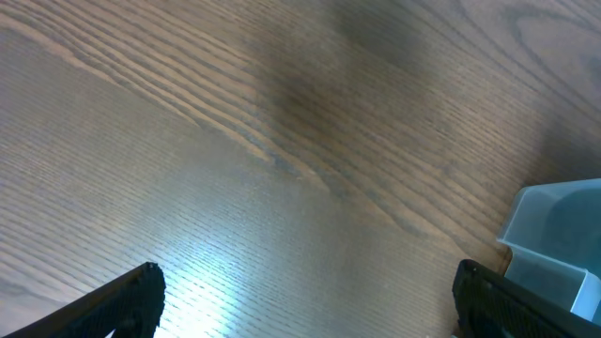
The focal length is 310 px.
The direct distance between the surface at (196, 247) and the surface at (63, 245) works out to 11.4 centimetres.
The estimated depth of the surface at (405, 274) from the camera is 29.5 centimetres.
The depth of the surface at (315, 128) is 29.1 centimetres.
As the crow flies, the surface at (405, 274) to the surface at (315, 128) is 16.6 centimetres.
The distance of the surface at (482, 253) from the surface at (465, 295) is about 25.3 centimetres.
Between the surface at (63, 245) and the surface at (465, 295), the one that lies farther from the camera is the surface at (63, 245).
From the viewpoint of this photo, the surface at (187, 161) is 27.7 centimetres away.
